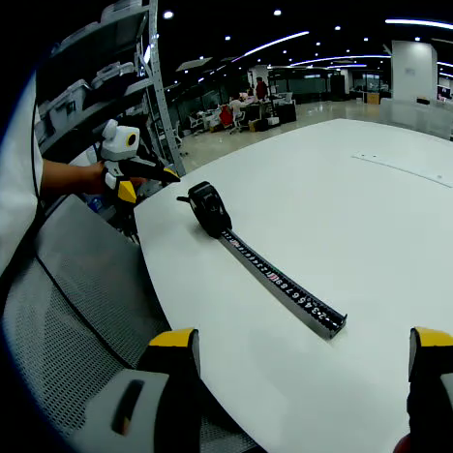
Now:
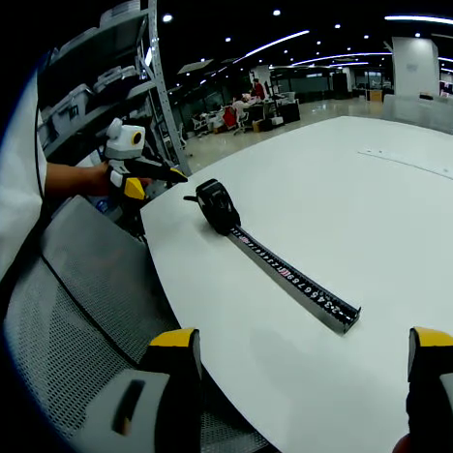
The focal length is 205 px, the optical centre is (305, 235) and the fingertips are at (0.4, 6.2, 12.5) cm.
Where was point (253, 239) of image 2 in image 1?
[243, 243]
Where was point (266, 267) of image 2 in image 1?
[255, 272]
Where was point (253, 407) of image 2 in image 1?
[242, 409]
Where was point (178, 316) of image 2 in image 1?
[169, 318]
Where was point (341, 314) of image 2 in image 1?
[328, 320]
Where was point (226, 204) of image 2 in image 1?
[217, 207]
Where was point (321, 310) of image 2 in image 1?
[308, 316]
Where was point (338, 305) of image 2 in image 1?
[325, 311]
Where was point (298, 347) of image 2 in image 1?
[286, 351]
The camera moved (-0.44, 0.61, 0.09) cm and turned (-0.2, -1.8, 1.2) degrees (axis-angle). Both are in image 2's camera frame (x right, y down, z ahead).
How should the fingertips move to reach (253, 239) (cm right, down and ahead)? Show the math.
In image 1: (243, 243)
Lens distortion: small
Without the rotation = (243, 243) rotated by (0.2, 1.8, -1.2) degrees = (250, 243)
Shift in y = 243 - 239 = 4 px, too small to triangulate
Estimated depth: about 30.2 cm
Right of the camera: about -8.0 cm
Down from the camera: about 0.6 cm
From the fingertips = (right, down, depth) - fingertips = (-8.0, 0.6, 30.2) - (0.4, 6.2, 12.5) = (-8.4, -5.6, 17.7) cm
Between the fingers? no
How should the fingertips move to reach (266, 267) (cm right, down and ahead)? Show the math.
In image 1: (255, 272)
Lens distortion: small
Without the rotation = (255, 272) rotated by (0.2, 1.8, -1.2) degrees = (263, 272)
Shift in y = 272 - 267 = 5 px, too small to triangulate
Estimated depth: about 26.2 cm
Right of the camera: about -5.1 cm
Down from the camera: about 4.2 cm
From the fingertips = (right, down, depth) - fingertips = (-5.1, 4.2, 26.2) - (0.4, 6.2, 12.5) = (-5.5, -2.0, 13.7) cm
Between the fingers? no
